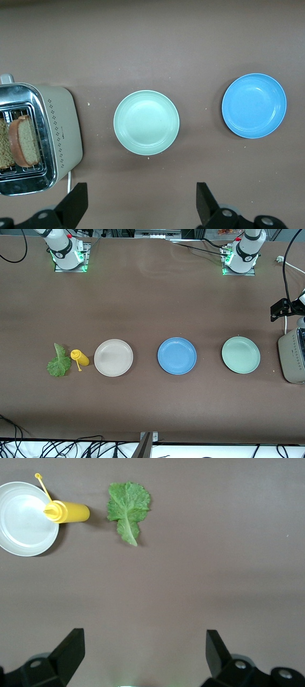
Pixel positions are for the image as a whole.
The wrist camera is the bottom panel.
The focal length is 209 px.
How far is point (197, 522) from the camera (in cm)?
57.1
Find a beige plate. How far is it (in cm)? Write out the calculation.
Location: (20, 518)
Edge pixels: (23, 482), (23, 556)
Span in pixels = 556 - 482 = 74 px
Physical span ≈ 19.9 cm
Distance from the camera = focal length * physical span / span in pixels = 209 * 19.9 / 74 = 56.2 cm
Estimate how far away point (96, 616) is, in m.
0.628
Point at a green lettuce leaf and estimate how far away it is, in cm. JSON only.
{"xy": [128, 507], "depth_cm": 54.7}
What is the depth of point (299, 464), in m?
0.538
